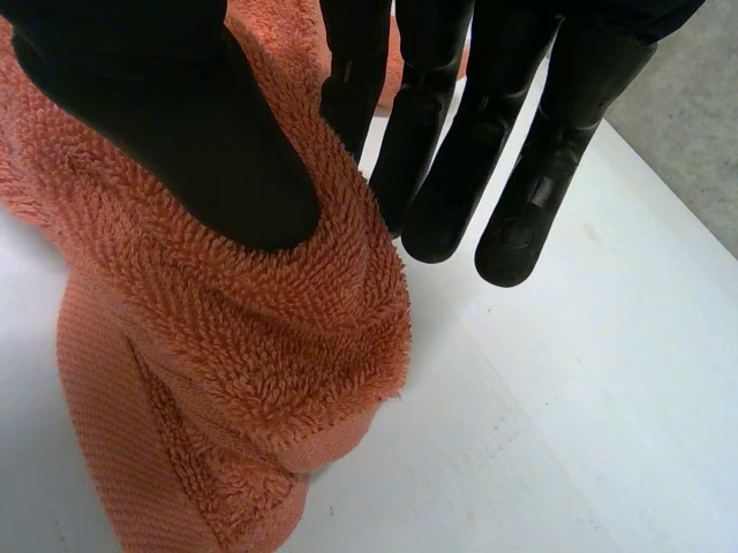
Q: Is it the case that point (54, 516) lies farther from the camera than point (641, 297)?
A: no
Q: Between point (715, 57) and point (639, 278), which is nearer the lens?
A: point (639, 278)
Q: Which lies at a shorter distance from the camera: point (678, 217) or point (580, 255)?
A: point (580, 255)
